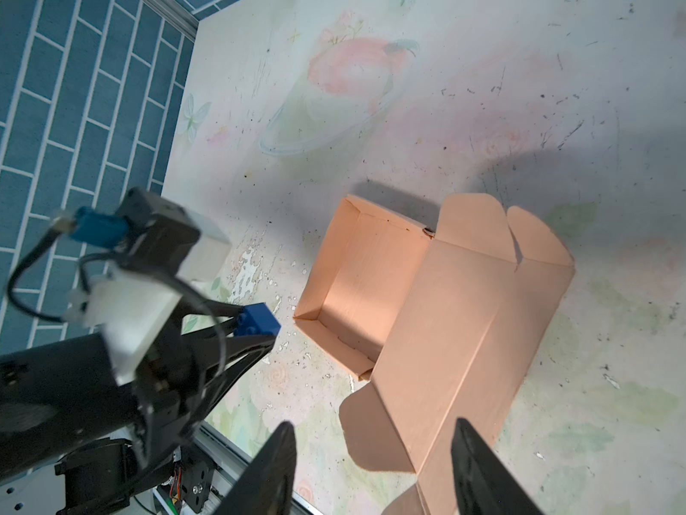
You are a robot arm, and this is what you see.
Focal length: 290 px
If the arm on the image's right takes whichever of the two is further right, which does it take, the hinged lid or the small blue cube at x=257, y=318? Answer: the hinged lid
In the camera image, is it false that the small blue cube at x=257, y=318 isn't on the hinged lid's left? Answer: yes
